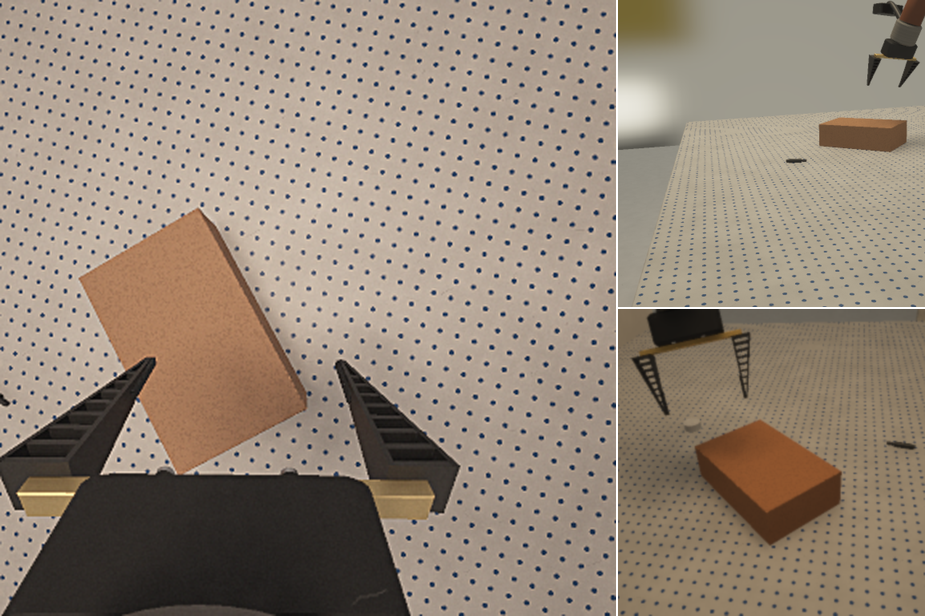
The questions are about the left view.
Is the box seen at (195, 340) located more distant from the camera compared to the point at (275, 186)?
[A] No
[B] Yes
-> A
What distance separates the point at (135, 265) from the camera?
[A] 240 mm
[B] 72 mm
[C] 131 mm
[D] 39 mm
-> A
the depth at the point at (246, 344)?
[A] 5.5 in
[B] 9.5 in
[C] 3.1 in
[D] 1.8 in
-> B
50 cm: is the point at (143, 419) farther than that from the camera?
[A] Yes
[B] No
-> B
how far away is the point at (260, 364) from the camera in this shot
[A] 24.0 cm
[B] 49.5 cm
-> A
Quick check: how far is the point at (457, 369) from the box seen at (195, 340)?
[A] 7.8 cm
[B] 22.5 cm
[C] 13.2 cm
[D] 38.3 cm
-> B
